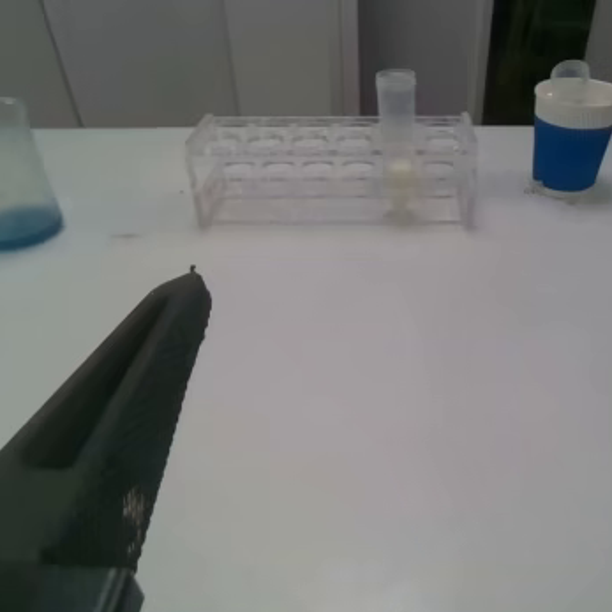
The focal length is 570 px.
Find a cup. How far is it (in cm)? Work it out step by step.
Pixel: (581, 103)
Edges: (534, 116), (607, 143)
Size in pixels = √((607 - 534)² + (143 - 116)²) = 78 px
Real size ≈ 6.8 cm
Depth = focal length × real size / size in pixels = 570 × 6.8 / 78 = 49.7 cm
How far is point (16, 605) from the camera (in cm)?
6.2
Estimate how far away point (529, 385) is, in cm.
34.7
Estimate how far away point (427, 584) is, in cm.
25.5
